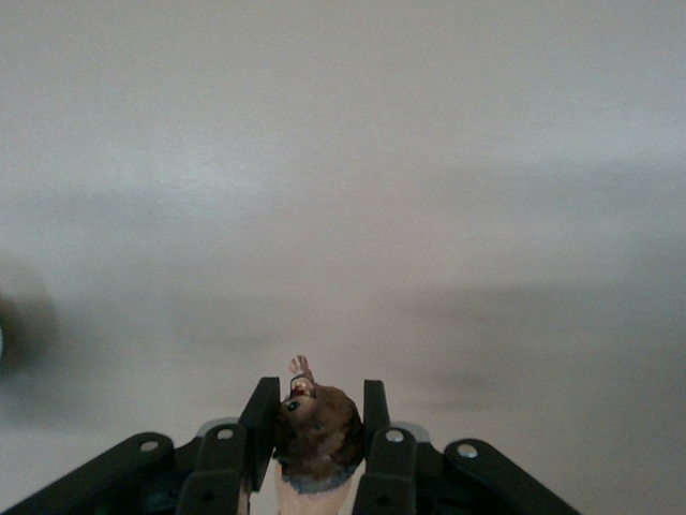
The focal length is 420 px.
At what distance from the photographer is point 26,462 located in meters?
0.379

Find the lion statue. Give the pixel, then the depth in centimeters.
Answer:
(313, 430), 13.6 centimeters

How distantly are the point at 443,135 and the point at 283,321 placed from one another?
0.604 ft

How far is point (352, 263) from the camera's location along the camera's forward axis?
1.037ft

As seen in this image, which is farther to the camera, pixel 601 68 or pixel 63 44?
pixel 63 44

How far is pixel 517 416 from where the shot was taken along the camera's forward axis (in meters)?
0.325

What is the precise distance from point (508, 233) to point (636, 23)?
0.156 meters

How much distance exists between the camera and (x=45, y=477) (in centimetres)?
38.0

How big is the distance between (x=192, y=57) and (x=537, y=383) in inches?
14.02

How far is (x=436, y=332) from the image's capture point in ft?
1.047

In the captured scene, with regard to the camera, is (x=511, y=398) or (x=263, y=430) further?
(x=511, y=398)

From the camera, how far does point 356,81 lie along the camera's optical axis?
29.3 cm

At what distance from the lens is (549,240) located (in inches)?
11.77

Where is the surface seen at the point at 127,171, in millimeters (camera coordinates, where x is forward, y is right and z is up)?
(320, -170, 71)

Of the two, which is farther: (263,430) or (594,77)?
(594,77)

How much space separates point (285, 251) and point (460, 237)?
0.131 meters

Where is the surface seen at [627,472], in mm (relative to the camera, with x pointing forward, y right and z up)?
(325, 222, -166)

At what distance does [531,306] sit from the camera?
0.309 meters
